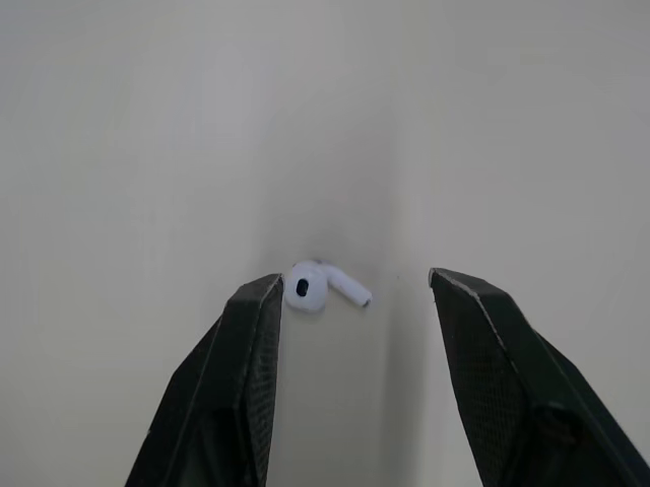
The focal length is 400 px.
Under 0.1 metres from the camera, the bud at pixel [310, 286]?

no

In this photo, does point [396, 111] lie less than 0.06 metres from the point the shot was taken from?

no

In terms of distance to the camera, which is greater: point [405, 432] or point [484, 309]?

point [405, 432]

